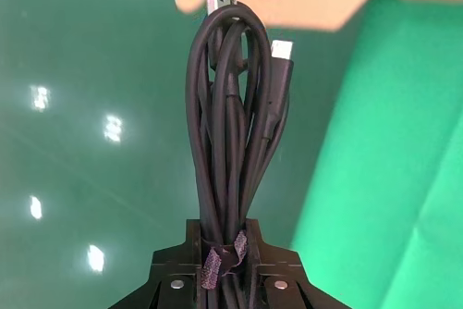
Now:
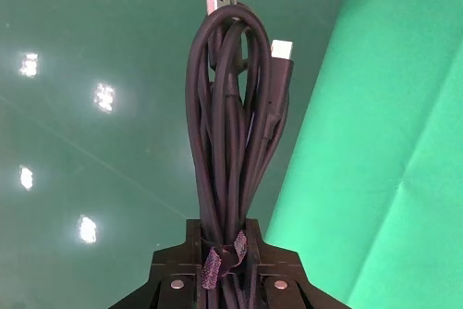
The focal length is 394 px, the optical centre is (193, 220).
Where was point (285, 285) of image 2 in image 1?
on the gripper
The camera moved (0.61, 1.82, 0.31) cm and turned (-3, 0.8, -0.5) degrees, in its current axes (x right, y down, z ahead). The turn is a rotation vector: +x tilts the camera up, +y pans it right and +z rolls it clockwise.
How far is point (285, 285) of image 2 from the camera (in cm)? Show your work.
In image 1: it moves with the camera, so can't triangulate
Estimated depth: about 12.0 cm
